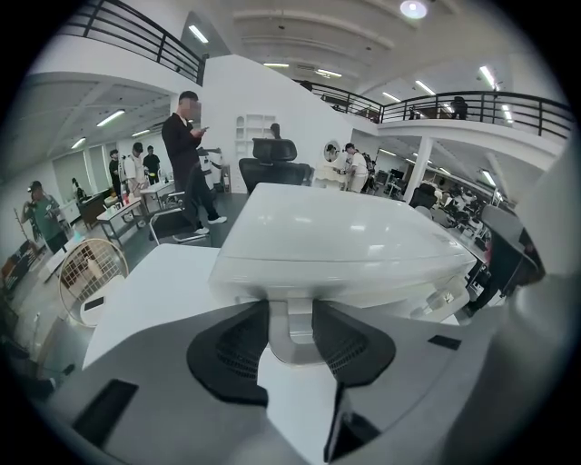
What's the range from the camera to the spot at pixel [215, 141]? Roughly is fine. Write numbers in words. Nine feet.
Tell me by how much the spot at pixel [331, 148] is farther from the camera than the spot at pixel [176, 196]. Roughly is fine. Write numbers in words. Seven feet.
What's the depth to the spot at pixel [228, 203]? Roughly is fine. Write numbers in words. Nine feet.
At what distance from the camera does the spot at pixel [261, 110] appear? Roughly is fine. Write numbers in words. Eight feet.
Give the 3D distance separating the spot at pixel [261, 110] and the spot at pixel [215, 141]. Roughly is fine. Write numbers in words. Four feet.
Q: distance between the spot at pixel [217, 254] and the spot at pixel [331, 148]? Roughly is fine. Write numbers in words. Thirteen feet.
